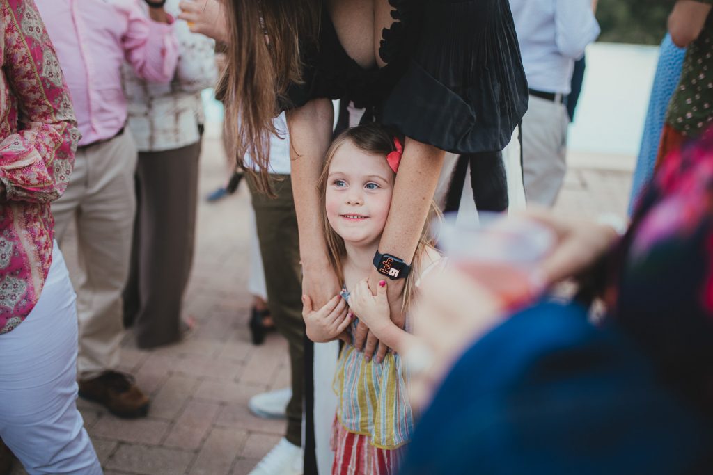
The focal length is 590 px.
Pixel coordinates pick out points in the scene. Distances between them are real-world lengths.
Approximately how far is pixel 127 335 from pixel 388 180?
2266 millimetres

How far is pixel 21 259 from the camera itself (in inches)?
61.5

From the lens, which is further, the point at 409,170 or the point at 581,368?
the point at 409,170

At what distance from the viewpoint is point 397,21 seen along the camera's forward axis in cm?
138

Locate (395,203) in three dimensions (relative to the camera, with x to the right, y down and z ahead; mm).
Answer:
(95, -82, 1434)

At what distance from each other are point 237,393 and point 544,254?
2.30 metres

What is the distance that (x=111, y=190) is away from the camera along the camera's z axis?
8.10ft

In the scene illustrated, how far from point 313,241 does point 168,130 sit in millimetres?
1447

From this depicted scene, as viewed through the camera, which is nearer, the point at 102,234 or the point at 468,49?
the point at 468,49

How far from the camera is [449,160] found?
163 cm

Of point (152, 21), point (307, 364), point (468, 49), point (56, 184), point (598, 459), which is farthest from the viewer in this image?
point (152, 21)

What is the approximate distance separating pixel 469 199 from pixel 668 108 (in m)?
1.21

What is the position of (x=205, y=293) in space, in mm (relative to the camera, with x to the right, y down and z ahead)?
(-950, 351, 3736)

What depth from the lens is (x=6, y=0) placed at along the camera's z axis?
151cm

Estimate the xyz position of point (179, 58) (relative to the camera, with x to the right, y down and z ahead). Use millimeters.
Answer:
(-789, -799, 2639)

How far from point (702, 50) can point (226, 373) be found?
8.12ft

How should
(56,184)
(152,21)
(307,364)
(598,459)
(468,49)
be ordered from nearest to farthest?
(598,459), (468,49), (56,184), (307,364), (152,21)

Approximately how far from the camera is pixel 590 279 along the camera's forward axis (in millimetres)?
795

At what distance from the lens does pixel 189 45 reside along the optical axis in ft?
8.68

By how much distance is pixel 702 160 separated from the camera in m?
0.66

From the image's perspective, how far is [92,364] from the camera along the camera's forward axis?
2.67 metres

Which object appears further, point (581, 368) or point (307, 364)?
point (307, 364)

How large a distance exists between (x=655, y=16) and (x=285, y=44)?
15.1 meters
